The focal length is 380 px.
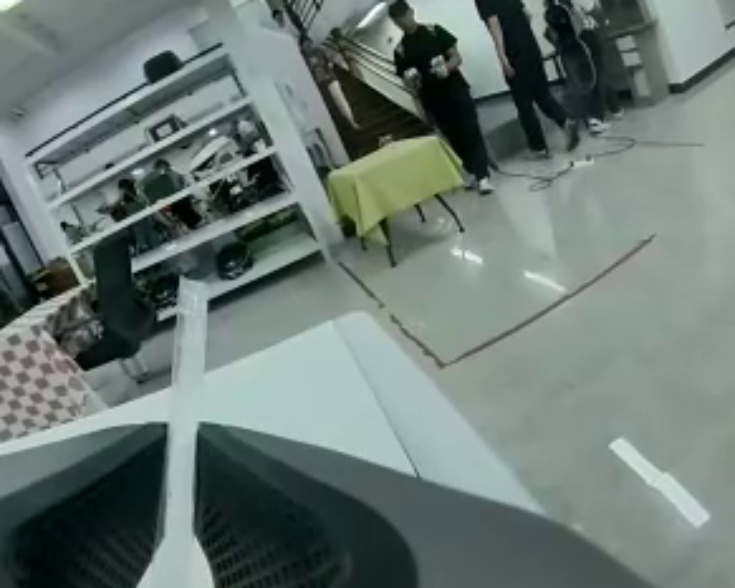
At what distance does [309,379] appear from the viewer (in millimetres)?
397

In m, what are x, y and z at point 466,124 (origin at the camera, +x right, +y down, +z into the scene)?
(0.924, -1.405, 3.328)

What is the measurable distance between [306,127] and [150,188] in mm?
2892

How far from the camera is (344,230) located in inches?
140.35

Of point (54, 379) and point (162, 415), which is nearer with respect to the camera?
point (162, 415)

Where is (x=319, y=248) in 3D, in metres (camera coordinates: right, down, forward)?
(-0.376, -0.368, 3.148)

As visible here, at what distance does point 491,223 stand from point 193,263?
99.93 inches

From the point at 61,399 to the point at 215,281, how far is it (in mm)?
1823

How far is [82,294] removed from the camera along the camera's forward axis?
176.5 centimetres

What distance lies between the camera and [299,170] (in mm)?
3142

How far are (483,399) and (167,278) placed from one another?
261.7 centimetres

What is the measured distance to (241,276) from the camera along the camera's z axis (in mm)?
3031

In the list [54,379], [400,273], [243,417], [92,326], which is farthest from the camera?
[400,273]

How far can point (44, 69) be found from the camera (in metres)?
2.239

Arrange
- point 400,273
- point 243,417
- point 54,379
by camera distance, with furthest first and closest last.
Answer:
point 400,273
point 54,379
point 243,417

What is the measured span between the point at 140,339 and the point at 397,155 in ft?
6.197

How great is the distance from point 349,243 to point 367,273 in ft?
2.455

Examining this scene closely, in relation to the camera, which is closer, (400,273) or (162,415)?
(162,415)

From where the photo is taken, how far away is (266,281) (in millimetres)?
3232

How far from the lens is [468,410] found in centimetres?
142.5

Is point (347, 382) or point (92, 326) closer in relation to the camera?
point (347, 382)

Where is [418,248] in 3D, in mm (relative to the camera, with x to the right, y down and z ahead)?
(352, -307, 2785)

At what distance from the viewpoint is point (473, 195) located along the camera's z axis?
10.923ft
